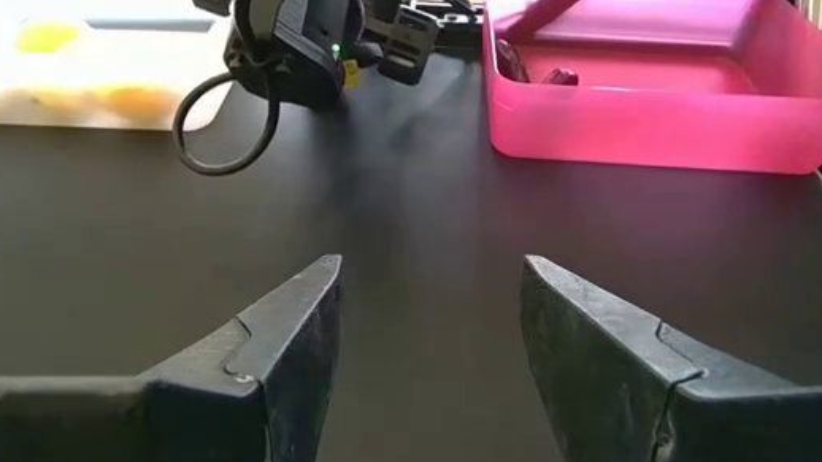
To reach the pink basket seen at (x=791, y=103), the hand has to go right.
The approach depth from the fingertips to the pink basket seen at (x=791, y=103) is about 22.1 cm.
